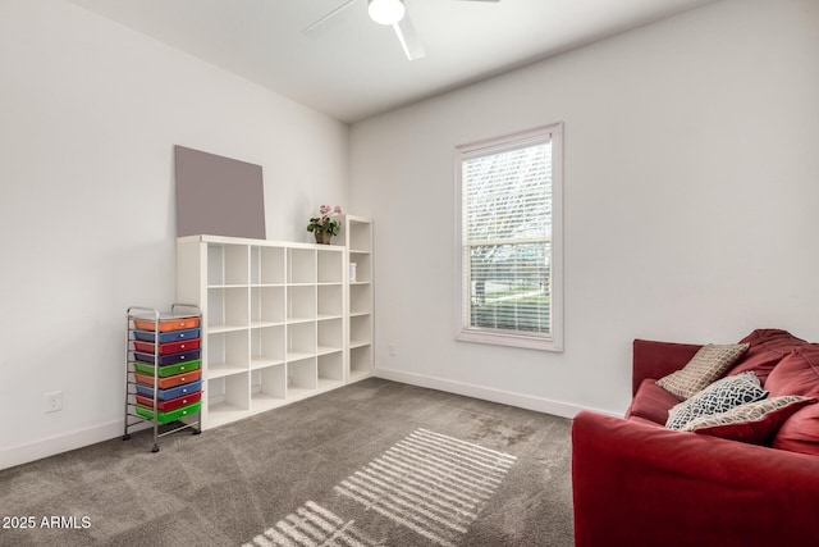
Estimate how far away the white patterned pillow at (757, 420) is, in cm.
112.6
